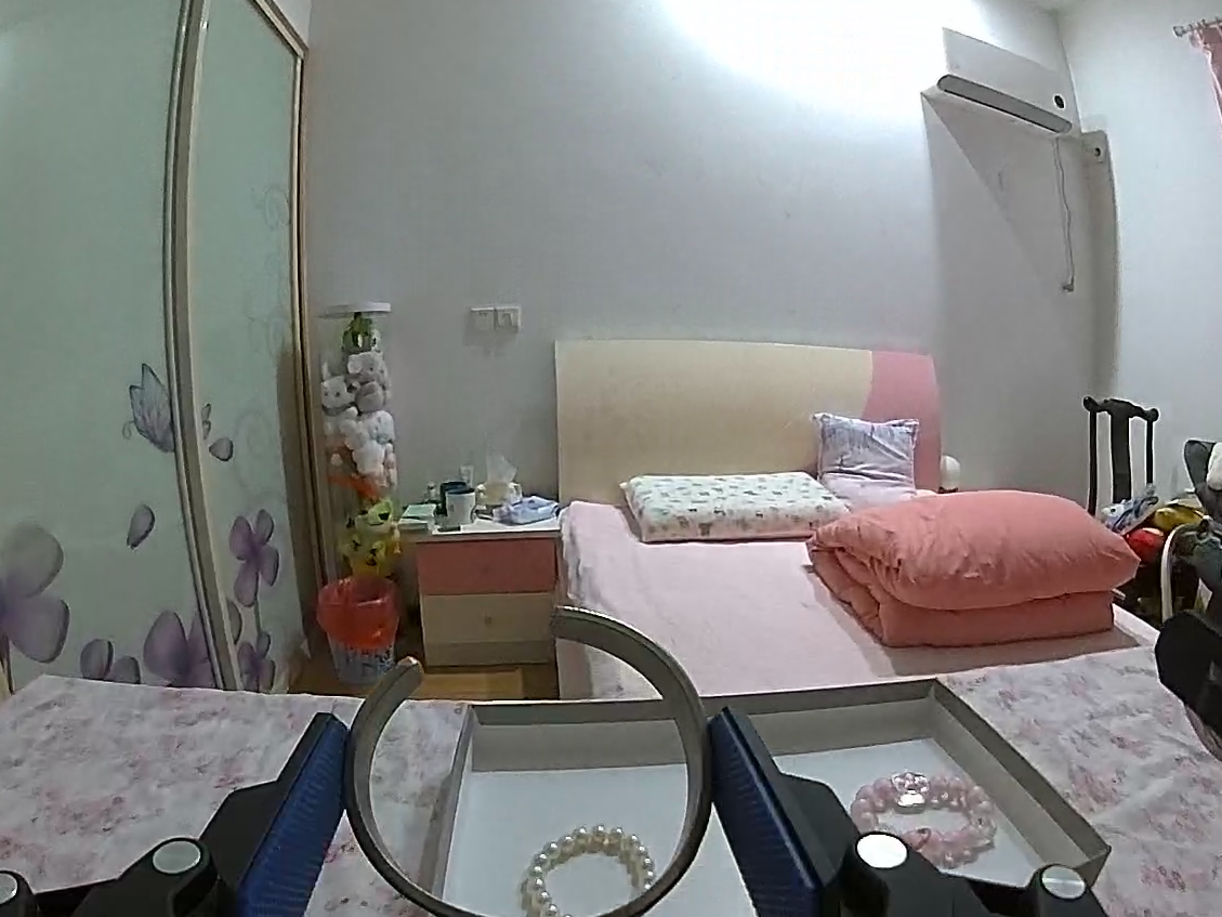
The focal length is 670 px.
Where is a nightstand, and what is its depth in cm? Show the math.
Position in the image: (486, 583)
Opposite edges: (480, 520), (486, 664)
Span in the image = sqrt((486 - 480)^2 + (664 - 520)^2) = 144 px
True span: about 47.1 cm
Distance = focal length * true span / span in the image = 670 * 47.1 / 144 = 219.1 cm
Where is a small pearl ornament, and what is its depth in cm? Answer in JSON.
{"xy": [907, 793], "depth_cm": 32.2}
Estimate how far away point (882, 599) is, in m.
1.25
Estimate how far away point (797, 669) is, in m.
1.15
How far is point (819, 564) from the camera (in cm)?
158.2
